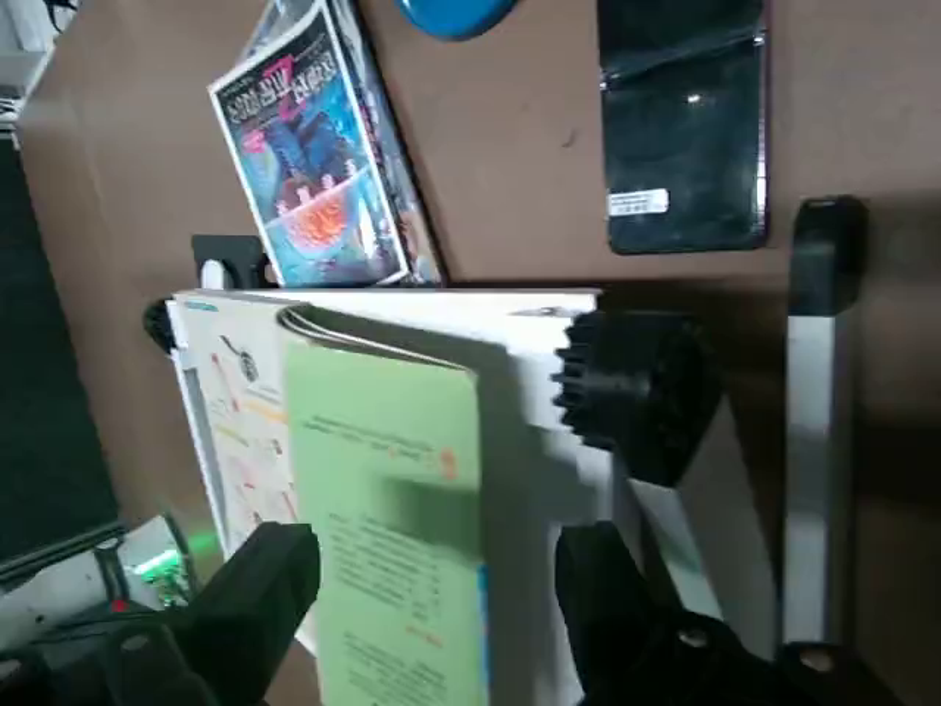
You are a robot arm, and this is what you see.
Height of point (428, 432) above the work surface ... 6.2 inches.
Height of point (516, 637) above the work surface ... 5.4 inches.
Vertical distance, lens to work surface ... 10.2 inches.
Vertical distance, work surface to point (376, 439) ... 6.4 inches.
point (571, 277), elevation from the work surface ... 0.0 inches.
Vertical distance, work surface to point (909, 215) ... 0.0 inches.
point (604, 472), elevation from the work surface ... 4.9 inches.
